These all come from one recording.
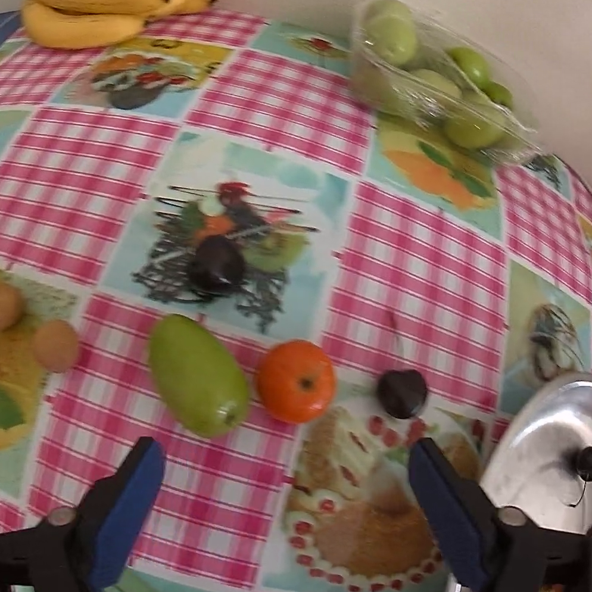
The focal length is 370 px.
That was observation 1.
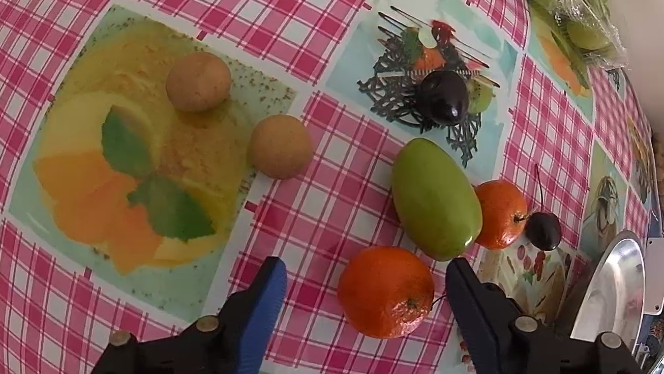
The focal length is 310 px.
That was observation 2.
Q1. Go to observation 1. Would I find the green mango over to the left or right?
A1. Left

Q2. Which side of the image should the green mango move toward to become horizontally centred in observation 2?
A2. Left

